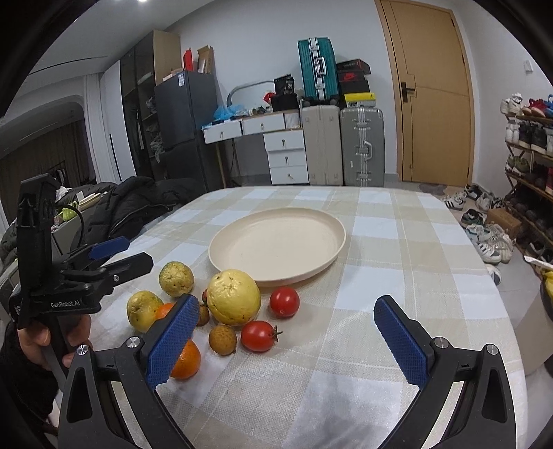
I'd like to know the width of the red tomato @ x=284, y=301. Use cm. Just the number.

3.0

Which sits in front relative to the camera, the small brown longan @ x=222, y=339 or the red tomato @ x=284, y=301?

small brown longan

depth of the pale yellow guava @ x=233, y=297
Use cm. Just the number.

17.3

